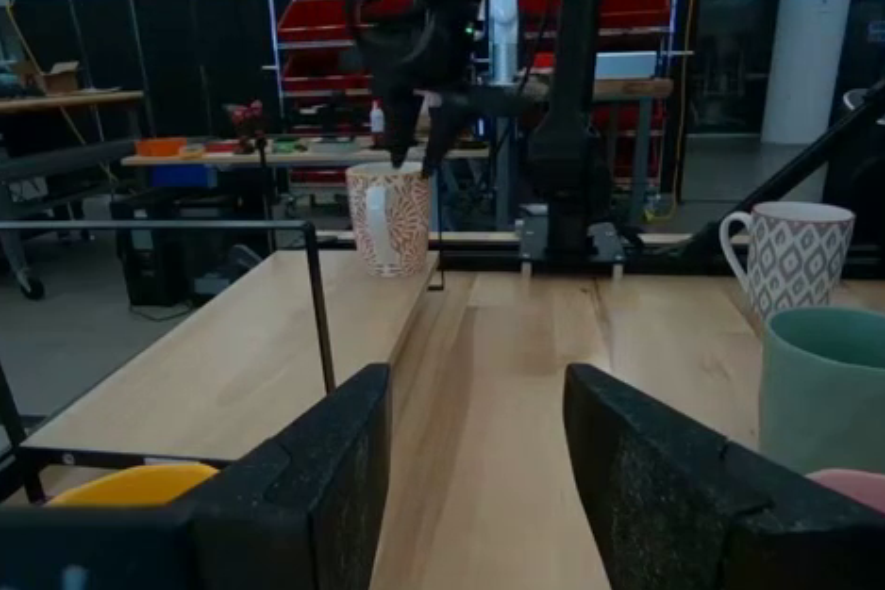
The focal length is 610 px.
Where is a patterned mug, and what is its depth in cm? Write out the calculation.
Location: (387, 191)
Opposite edges: (389, 164), (389, 276)
Apparent span = 276 − 164 = 112 px
Actual span ≈ 11.1 cm
Distance = focal length × actual span / apparent span = 610 × 11.1 / 112 = 60.5 cm
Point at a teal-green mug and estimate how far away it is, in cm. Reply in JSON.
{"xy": [853, 379], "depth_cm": 30.5}
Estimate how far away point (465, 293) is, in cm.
70.4
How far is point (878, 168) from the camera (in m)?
0.68
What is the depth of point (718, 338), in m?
0.57
